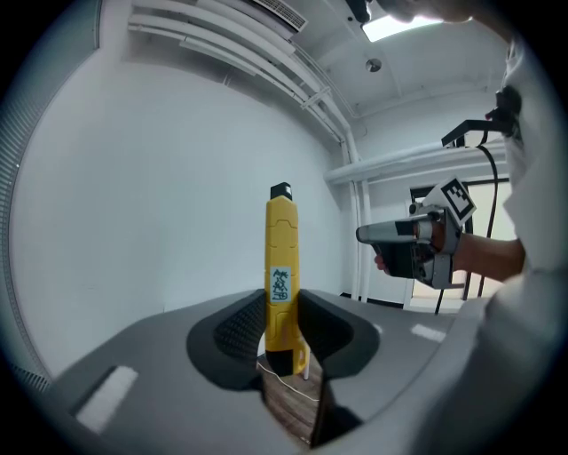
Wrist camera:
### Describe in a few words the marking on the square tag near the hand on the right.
A blocky black-and-white code pattern

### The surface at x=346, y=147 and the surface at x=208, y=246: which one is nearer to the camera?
The surface at x=208, y=246.

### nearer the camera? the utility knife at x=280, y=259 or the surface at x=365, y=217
The utility knife at x=280, y=259.

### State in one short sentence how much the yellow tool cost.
The photo doesn't show the yellow tool's price, so I can't tell.

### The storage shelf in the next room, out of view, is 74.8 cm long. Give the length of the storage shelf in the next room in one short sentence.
The storage shelf is 74.8 cm long.

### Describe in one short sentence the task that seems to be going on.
A gripper seems to be picking up or moving a yellow tool above a grey table.

